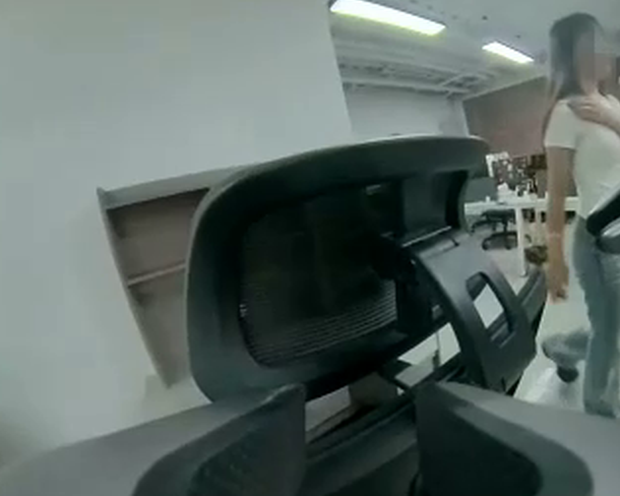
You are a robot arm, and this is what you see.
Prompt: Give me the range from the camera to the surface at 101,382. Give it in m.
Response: 0.882

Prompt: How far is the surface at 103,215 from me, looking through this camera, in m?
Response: 0.771

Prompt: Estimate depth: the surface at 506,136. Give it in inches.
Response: 166.8

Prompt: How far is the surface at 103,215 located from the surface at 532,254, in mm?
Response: 3082

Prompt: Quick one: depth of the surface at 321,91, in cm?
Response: 120.9

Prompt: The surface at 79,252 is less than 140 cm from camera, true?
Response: Yes

